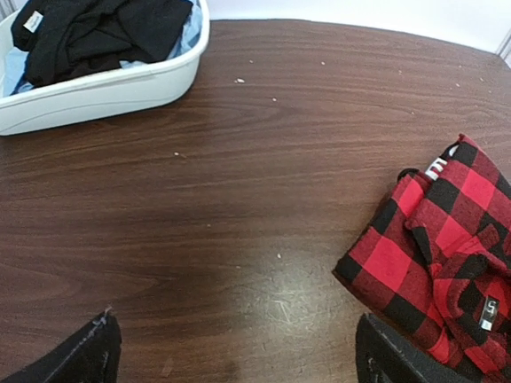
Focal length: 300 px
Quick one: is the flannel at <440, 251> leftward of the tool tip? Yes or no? no
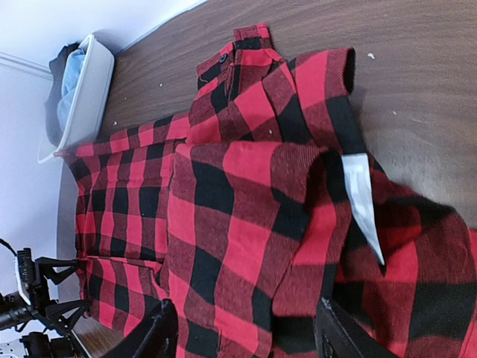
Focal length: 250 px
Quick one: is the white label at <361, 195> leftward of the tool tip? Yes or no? no
